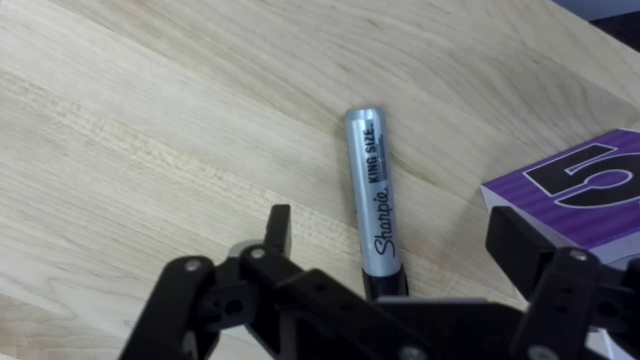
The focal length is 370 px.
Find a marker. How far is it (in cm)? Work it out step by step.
Position in the image: (365, 128)
Opposite edges: (356, 205), (393, 200)
Size in the image = √((393 − 356)² + (205 − 200)²) = 37 px
True size ≈ 1.9 cm
Depth = focal length × true size / size in the image = 370 × 1.9 / 37 = 19.0 cm
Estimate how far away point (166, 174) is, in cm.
20.0
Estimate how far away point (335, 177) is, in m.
0.204
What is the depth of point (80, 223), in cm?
20.6
